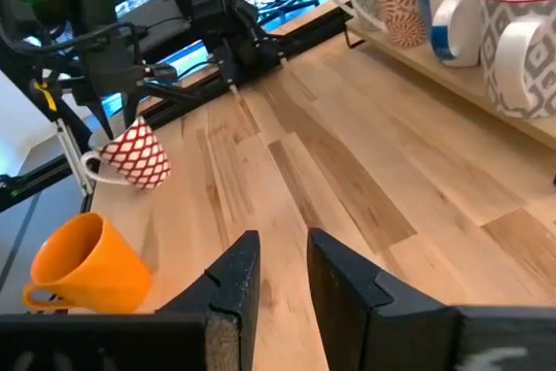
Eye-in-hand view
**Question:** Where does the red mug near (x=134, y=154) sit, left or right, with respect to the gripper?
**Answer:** Left, that's it.

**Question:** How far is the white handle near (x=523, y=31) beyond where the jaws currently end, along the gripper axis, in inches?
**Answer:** Around 5.7 inches to go.

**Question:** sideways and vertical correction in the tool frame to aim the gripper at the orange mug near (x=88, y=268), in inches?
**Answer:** To line the gripper up with the orange mug near (x=88, y=268) in its own frame, it should move 6.5 inches to the left and 5.0 inches down.

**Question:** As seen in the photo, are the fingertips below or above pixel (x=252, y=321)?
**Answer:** In the photo, the fingertips are above pixel (x=252, y=321).

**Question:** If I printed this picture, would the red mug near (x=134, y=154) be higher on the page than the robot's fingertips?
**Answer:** Yes.

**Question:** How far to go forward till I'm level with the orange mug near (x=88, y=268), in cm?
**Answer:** The orange mug near (x=88, y=268): 17.0 centimetres.

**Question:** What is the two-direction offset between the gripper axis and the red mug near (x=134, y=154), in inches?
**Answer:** The in-plane displacement from the gripper axis to the red mug near (x=134, y=154) amounts to 7.1 inches to the left and 2.8 inches down.

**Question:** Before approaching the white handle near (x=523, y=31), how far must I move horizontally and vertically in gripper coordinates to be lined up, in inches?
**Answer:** It's 6.6 inches to the right and 2.9 inches up.

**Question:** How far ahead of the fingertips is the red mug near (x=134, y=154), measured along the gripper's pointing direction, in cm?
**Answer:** 37.0 centimetres from the fingertips.

